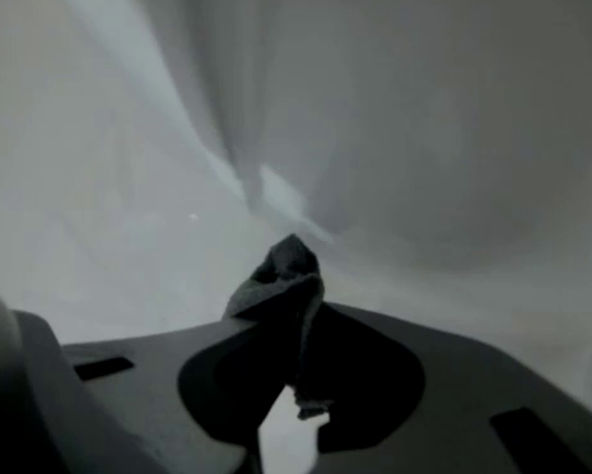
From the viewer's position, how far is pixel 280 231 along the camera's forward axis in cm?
14.0

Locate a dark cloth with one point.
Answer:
(278, 279)

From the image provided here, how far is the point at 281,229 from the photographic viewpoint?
5.51 inches

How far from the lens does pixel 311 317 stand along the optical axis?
9.6 cm

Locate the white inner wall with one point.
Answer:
(410, 139)

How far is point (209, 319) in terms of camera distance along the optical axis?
13.2 centimetres
